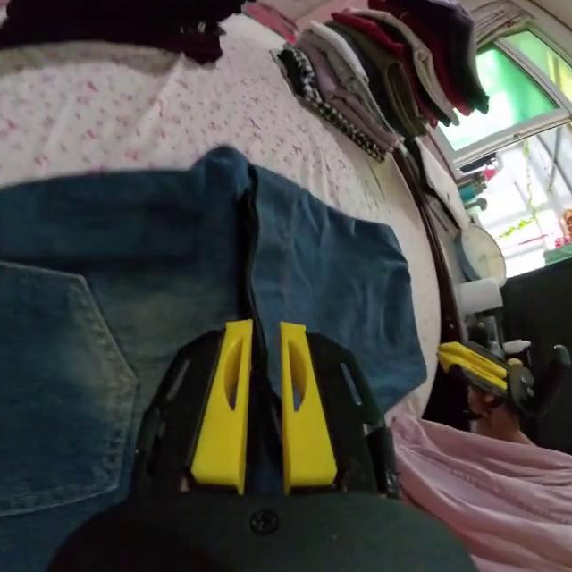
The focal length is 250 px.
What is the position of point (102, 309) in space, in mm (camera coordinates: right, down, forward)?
(-121, 11, 139)

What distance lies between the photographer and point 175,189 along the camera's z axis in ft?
0.616

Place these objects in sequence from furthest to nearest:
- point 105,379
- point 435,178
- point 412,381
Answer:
1. point 435,178
2. point 412,381
3. point 105,379

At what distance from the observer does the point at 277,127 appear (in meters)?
0.389

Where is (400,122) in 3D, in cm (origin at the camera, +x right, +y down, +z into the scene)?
(31.9, -46.0, 59.3)

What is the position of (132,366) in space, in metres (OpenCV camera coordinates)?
(-0.103, 0.051, 0.143)

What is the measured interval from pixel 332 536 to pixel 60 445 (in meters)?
0.159

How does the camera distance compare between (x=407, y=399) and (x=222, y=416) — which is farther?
(x=407, y=399)

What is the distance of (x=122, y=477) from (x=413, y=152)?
1208mm

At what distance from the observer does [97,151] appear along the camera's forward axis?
17.9cm

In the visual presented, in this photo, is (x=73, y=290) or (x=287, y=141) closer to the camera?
(x=73, y=290)

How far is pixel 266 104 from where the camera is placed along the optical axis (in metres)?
0.399

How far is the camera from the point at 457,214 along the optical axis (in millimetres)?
927

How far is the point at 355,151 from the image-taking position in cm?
61.0

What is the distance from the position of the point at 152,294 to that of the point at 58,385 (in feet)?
0.297

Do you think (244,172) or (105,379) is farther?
(244,172)

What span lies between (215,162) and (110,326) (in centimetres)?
17.3

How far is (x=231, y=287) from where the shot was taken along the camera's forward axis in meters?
0.217

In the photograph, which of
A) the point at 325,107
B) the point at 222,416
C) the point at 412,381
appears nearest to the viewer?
the point at 222,416

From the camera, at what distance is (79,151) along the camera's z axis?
167 millimetres

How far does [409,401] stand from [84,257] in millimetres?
508

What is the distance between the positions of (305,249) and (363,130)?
1.760ft

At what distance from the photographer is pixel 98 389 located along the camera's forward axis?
122mm
